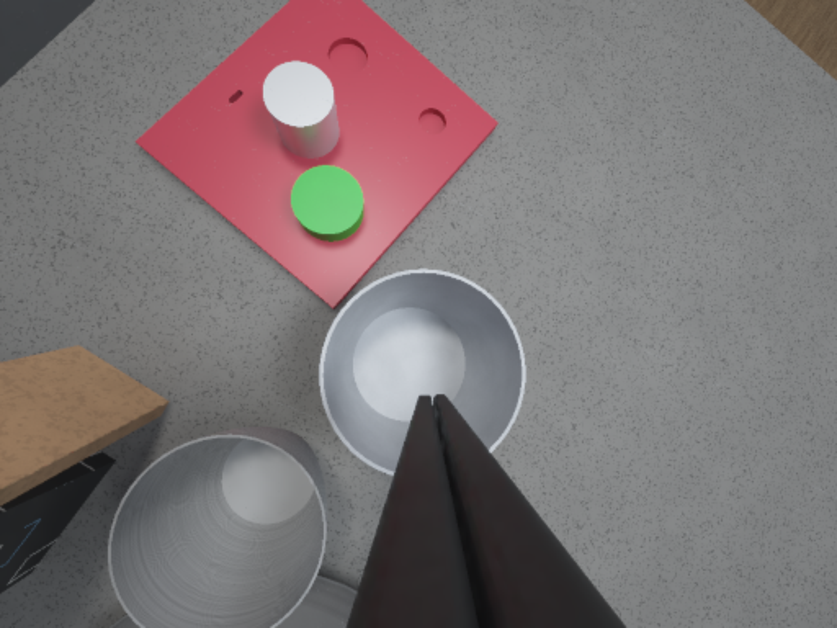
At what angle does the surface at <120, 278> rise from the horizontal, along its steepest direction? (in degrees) 0°
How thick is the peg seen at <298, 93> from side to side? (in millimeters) 44 mm
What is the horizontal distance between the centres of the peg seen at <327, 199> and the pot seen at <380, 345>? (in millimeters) 130 mm
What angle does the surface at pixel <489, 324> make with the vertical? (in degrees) 6°
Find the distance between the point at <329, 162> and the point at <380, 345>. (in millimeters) 143 mm
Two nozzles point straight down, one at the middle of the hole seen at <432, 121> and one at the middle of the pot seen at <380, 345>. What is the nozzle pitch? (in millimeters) 191 mm
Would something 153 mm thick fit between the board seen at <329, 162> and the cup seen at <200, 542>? no
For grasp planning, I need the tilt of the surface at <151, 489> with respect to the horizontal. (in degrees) 83°
